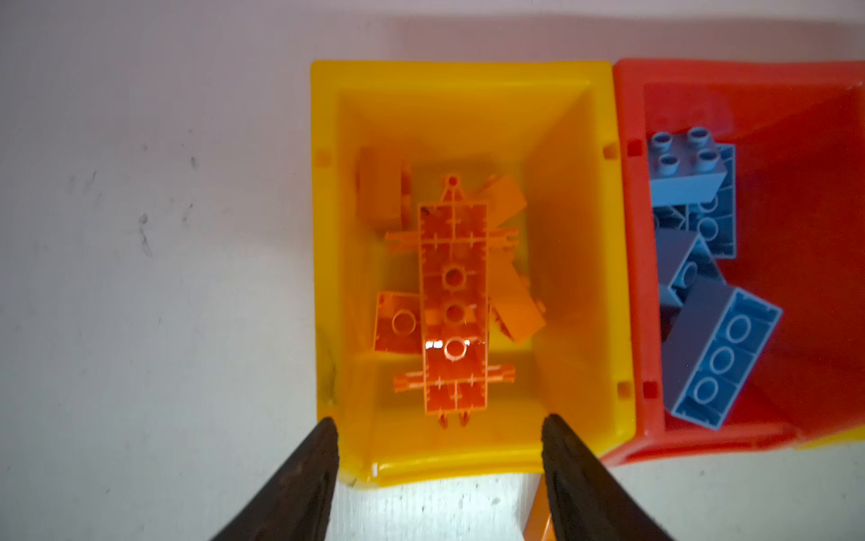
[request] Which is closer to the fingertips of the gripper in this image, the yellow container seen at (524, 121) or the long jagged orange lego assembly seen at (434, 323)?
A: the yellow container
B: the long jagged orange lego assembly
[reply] B: the long jagged orange lego assembly
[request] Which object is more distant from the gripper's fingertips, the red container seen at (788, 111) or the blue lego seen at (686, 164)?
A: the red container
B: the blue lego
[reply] A: the red container
